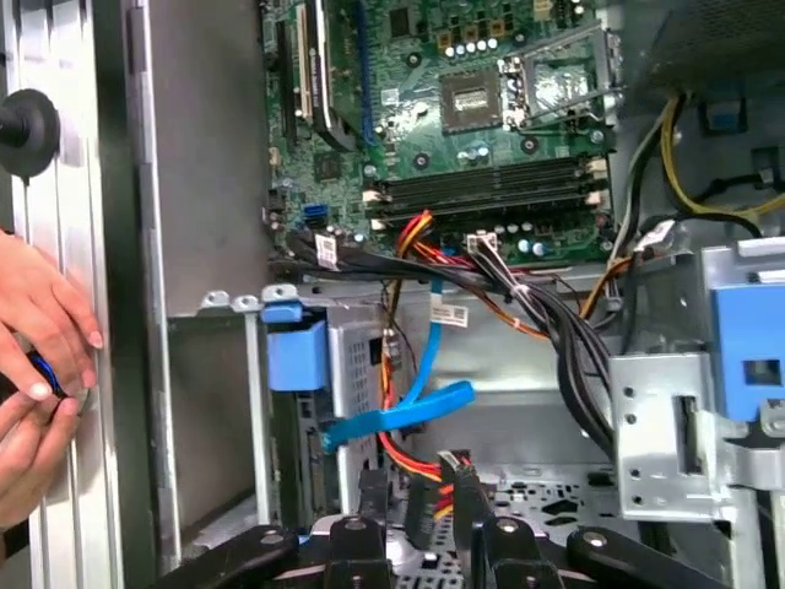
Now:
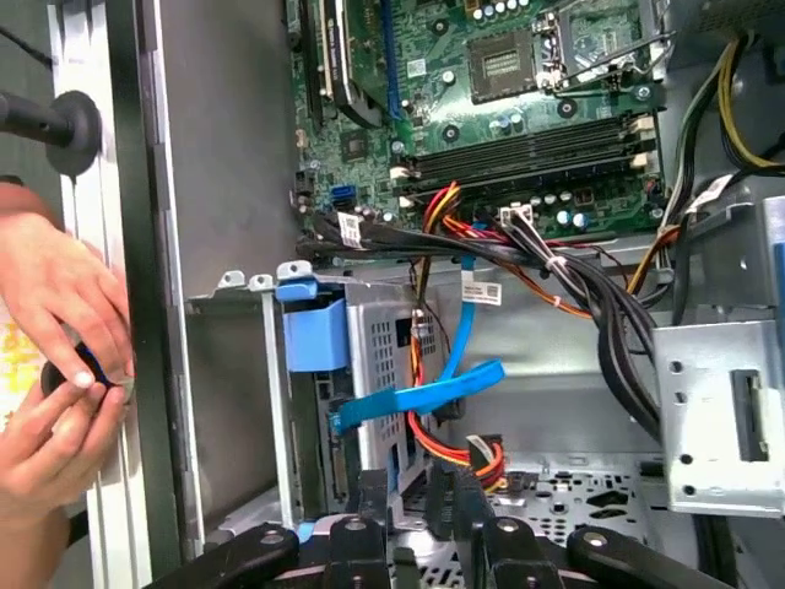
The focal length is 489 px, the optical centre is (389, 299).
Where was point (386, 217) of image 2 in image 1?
[358, 238]
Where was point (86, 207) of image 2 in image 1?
[39, 211]
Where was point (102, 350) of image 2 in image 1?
[59, 361]
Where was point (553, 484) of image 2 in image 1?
[510, 494]
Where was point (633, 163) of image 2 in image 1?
[588, 201]
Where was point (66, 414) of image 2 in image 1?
[17, 426]
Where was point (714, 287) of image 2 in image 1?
[657, 318]
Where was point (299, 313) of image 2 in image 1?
[283, 334]
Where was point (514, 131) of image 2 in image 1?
[481, 163]
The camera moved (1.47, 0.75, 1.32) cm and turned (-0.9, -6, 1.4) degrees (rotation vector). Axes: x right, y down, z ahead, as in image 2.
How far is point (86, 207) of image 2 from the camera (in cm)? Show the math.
Match in image 1: (39, 211)
Lens distortion: small
Corrected for the turn = (39, 211) rotated by (0.9, 6, -1.4) degrees = (109, 217)
Parallax in x = 109 − 86 = 23 px
Pixels from centre = 109 − 389 = -280 px
Depth = (focal length × move right − pixels from centre × move ahead) ÷ parallax = (489 × 1.47 − (-280) × 1.32) ÷ 23 = (718.83 − (-369.6)) ÷ 23 = 1088.43 ÷ 23 = 47.3 cm
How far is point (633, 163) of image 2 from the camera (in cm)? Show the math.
Match in image 1: (588, 201)
Lens distortion: small
Corrected for the turn = (588, 201) rotated by (0.9, 6, -1.4) degrees = (649, 182)
Parallax in y = 182 − 163 = 19 px
Pixels from centre = 182 − 299 = -117 px
Depth = (focal length × move down − pixels from centre × move ahead) ÷ parallax = (489 × 0.75 − (-117) × 1.32) ÷ 19 = (366.75 − (-154.44)) ÷ 19 = 521.19 ÷ 19 = 27.4 cm
